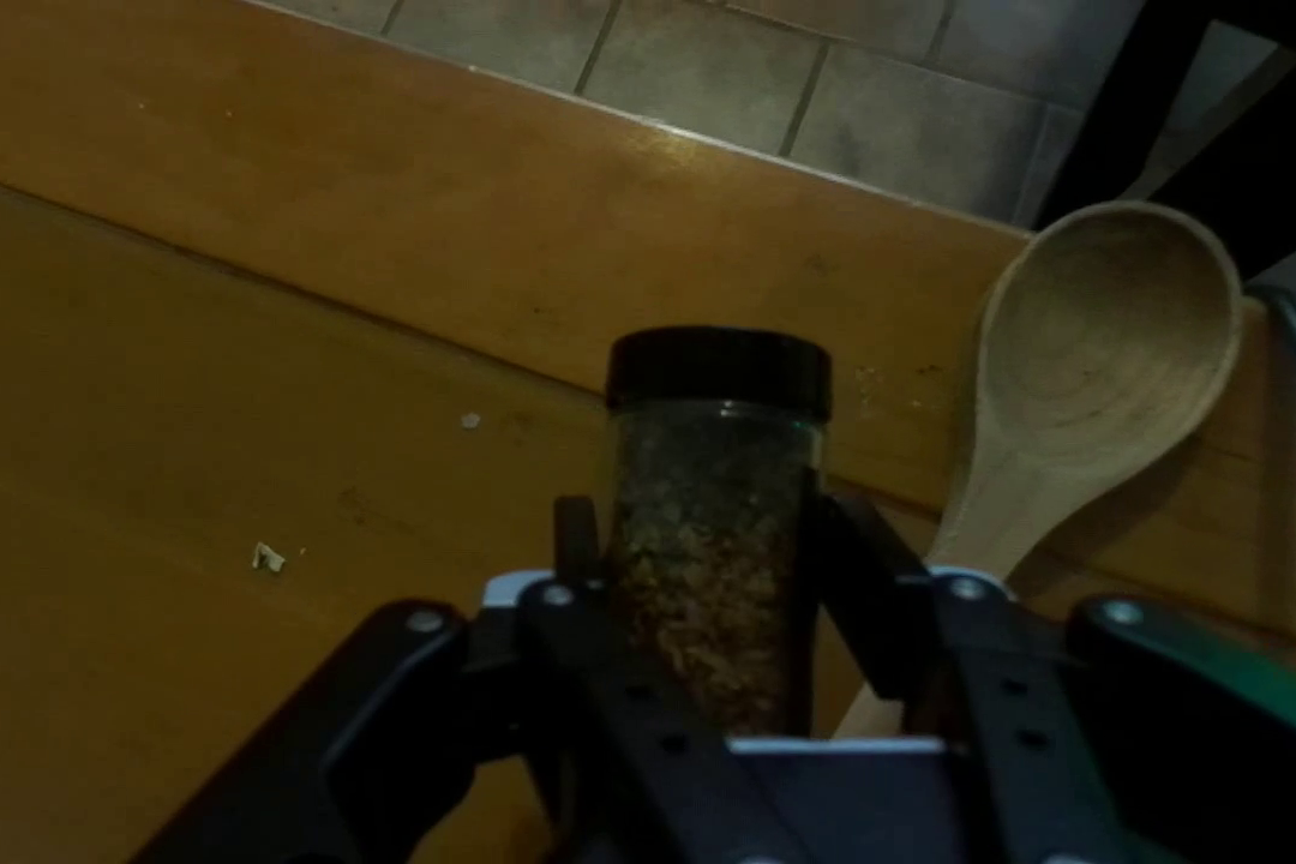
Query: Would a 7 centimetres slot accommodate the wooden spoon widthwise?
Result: Yes
